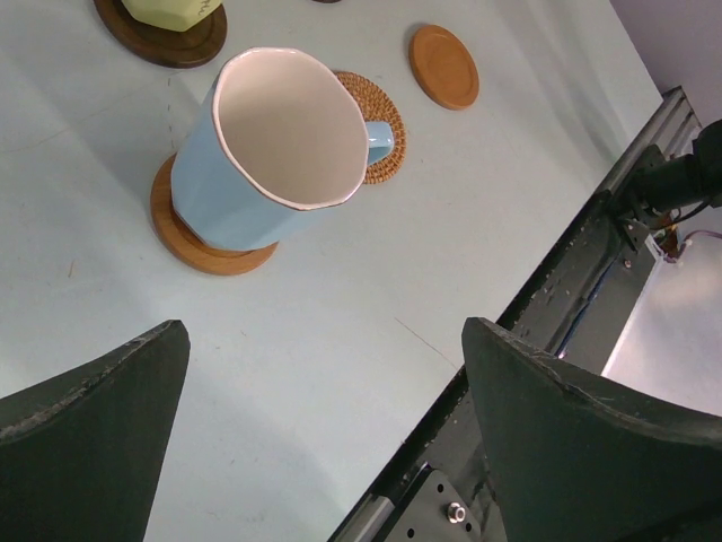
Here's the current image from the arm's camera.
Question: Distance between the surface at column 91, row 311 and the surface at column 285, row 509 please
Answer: 16.9cm

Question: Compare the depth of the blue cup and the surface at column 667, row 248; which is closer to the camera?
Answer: the blue cup

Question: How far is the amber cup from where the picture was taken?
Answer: not in this picture

